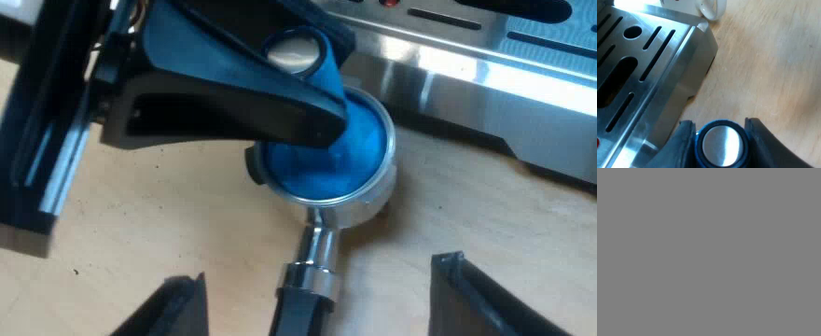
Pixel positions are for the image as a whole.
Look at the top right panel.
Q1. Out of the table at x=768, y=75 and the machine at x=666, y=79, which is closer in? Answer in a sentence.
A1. Comparing the table at x=768, y=75 and the machine at x=666, y=79, the smaller distance from the camera belongs to the machine.

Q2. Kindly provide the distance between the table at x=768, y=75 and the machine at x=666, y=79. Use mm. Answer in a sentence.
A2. A straight line from the table at x=768, y=75 to the machine at x=666, y=79 would be 125 mm long.

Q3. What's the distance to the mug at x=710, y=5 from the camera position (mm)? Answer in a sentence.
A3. The estimated depth of the mug at x=710, y=5 from the camera is 290 mm.

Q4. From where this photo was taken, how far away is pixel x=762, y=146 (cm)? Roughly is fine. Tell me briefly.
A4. Along the camera's viewing axis, pixel x=762, y=146 is 9 cm out.

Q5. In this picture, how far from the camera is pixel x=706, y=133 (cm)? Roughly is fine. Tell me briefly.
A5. Pixel x=706, y=133 has a depth from the camera of 10 cm.

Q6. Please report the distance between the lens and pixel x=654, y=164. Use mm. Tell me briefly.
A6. Pixel x=654, y=164 has a depth from the camera of 76 mm.

